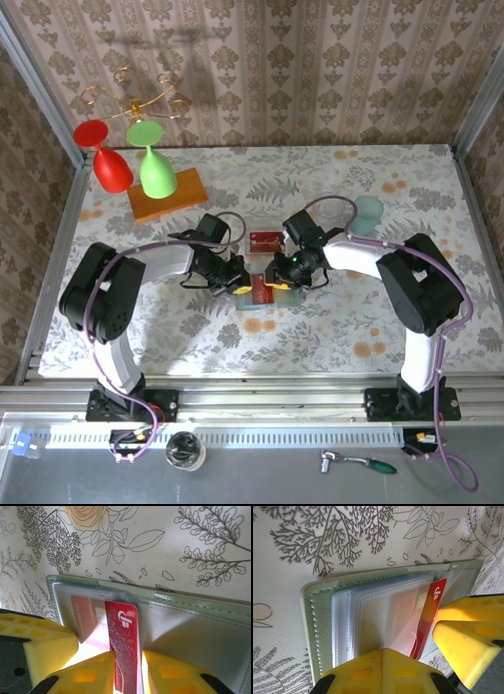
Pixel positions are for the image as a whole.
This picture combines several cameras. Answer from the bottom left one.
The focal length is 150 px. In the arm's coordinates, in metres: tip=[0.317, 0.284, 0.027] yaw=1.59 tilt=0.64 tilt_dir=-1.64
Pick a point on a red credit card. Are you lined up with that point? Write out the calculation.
Red credit card: pixel (122, 623)
Spot straight below the gripper: (130, 655)
Gap right in the image ≈ -0.006 m
Gap up in the image ≈ 0.022 m
Image right, in the arm's axes = (cos(yaw), sin(yaw)) = (cos(1.59), sin(1.59)) = (-0.019, 1.000)
Image up, in the arm's axes = (-sin(yaw), cos(yaw)) = (-1.000, -0.019)
Move = gap right × image right + gap up × image up = -0.006 × (-0.019, 1.000) + 0.022 × (-1.000, -0.019) = (-0.022, -0.006) m
Goal = tip + move = (0.317, 0.284) + (-0.022, -0.006) = (0.295, 0.278) m
Distance to move = √((-0.022)² + (-0.006)²) = 0.023 m
Lined up (within 0.02 m)? 0.023 ≥ 0.02, so no
